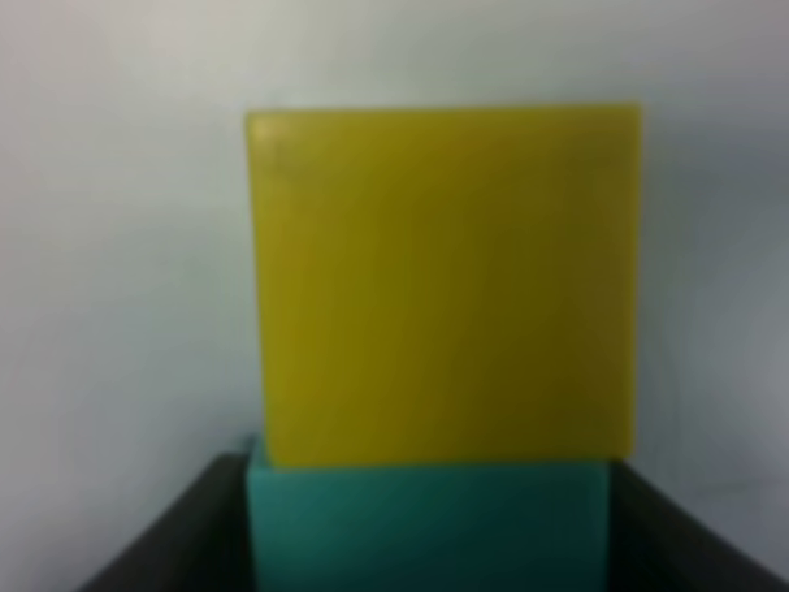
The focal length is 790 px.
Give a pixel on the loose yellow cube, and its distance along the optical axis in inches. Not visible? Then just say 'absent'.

445,280, 4 inches

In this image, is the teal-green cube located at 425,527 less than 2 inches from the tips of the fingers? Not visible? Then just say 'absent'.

Yep

